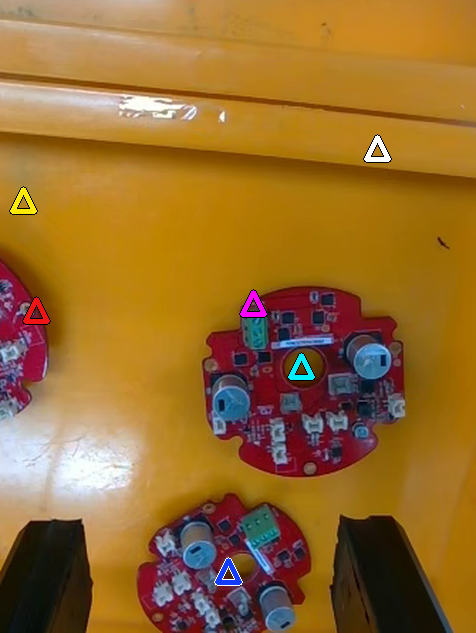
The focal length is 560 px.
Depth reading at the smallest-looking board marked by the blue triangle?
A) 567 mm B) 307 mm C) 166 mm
B) 307 mm
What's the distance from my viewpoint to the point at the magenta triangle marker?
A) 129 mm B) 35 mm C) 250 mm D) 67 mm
C) 250 mm
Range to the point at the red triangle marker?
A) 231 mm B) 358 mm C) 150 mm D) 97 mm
A) 231 mm
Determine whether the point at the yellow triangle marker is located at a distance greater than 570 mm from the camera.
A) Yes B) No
B) No
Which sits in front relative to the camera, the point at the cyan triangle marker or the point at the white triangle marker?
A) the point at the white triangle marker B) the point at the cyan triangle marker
A) the point at the white triangle marker
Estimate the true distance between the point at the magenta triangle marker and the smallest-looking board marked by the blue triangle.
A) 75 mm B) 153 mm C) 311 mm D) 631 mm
B) 153 mm
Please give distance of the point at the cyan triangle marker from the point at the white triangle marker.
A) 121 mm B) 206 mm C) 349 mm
A) 121 mm
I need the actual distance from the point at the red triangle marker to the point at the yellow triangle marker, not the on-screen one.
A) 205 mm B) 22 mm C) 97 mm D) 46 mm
D) 46 mm
